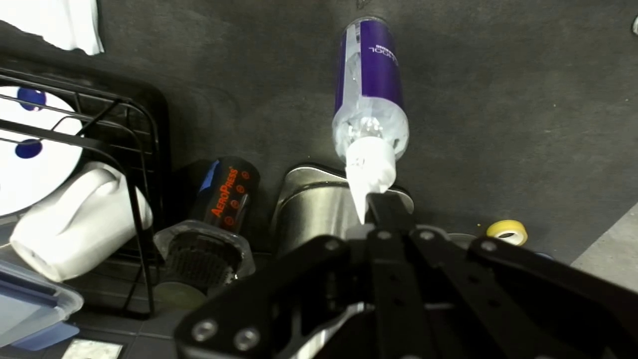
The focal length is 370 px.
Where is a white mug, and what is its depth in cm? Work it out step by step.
Position in the image: (82, 219)
Opposite edges: (53, 192), (105, 259)
Apparent size = sqrt((105 - 53)^2 + (259 - 192)^2) = 85 px
Actual size: about 8.0 cm
Distance from the camera = focal length * actual size / apparent size = 370 * 8.0 / 85 = 34.8 cm
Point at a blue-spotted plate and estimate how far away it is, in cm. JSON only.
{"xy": [40, 180], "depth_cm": 33.3}
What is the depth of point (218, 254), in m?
0.34
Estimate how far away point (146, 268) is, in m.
0.40
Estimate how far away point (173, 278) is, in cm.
38.5
